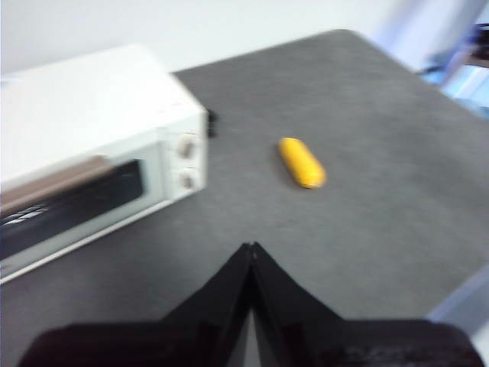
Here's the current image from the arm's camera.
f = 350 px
With respect to the gripper, is the oven located at <92, 169> located on the left or on the right?
Answer:
Left
Determine the axial distance between the fingertips and the oven located at <92, 169>. Use centimeters. Round it.
Answer:
29 cm
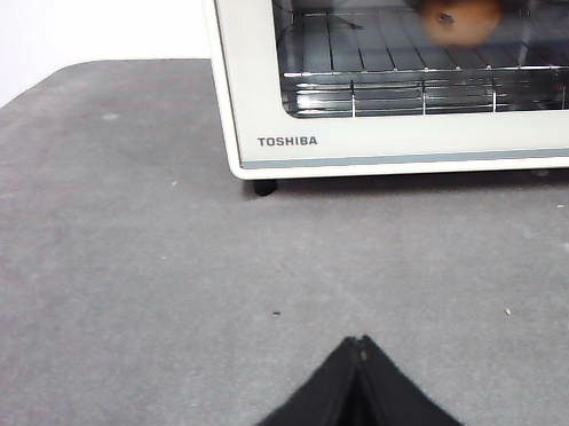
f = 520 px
With respect to the gripper, is the oven located at <440, 142> located on the left or on the right?
Answer:
Right
Determine the axial distance between the fingertips and the oven located at <440, 142>. Use centimeters. Round it.
Answer:
27 cm
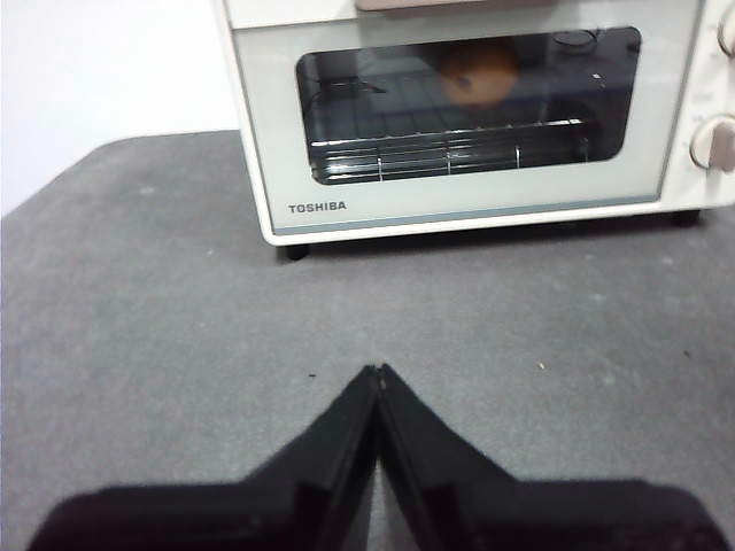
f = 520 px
With respect to the gripper, is the potato located at <477, 71> located on the left or on the right?
Answer:
Right
Determine the axial distance between the fingertips and the potato located at <477, 71>. Use centimeters. Round it.
Answer:
26 cm
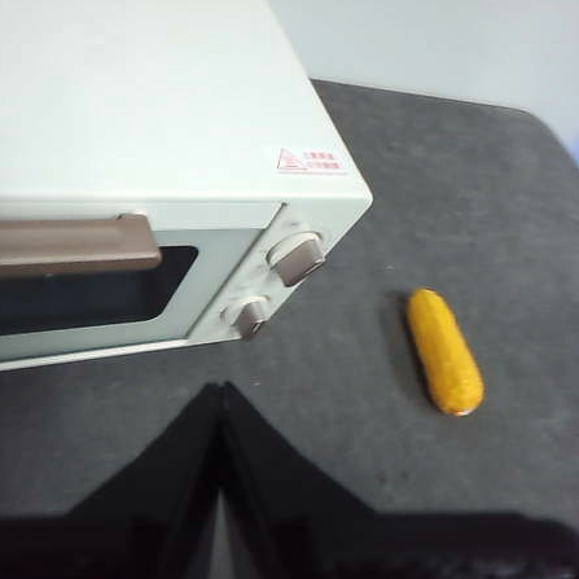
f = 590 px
With respect to the gripper, is the oven located at <52, 165> located on the left or on the right?
Answer:
Left
Determine the axial distance between the fingertips and the oven located at <52, 165>. Use centimeters. Round it.
Answer:
17 cm
